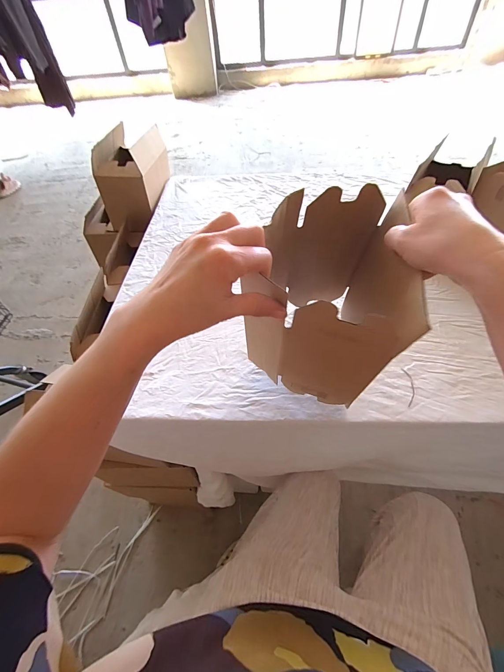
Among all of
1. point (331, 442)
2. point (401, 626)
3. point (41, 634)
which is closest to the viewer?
point (41, 634)

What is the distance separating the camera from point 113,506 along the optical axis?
1.056 metres

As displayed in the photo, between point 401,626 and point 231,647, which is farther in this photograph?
point 401,626

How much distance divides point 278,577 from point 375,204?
0.551m

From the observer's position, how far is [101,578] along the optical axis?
0.911 m

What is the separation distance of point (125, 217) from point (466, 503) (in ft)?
4.538

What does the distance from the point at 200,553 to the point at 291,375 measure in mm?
860

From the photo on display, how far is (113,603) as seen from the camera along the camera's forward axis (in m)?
0.883

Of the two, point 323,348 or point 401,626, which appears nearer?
point 323,348

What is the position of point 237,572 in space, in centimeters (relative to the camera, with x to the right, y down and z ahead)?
(-2.3, 37.4, 47.0)

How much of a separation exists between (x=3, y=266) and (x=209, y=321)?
2.484 meters

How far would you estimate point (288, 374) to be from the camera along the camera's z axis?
40.3cm

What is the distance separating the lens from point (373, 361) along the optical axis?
29.7 centimetres

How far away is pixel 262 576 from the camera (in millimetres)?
460

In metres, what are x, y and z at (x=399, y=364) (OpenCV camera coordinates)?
(0.248, 0.048, 0.498)

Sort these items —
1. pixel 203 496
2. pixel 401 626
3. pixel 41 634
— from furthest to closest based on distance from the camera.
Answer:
pixel 203 496
pixel 401 626
pixel 41 634

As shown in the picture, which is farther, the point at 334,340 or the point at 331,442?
the point at 331,442

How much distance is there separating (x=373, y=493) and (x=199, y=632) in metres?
0.844

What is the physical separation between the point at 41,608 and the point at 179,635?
0.151 meters

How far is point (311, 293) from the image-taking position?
503 mm

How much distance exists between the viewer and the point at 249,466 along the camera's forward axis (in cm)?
68.5

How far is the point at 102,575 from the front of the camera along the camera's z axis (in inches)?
36.11

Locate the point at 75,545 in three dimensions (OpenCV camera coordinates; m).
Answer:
(-0.568, 0.673, 0.954)
